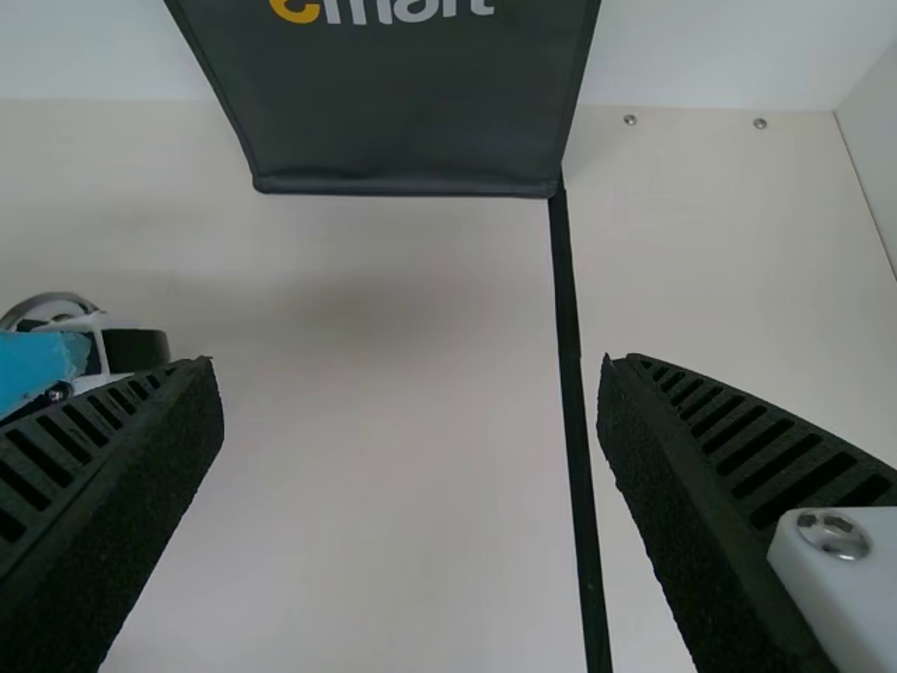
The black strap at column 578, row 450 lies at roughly 43 cm from the camera.
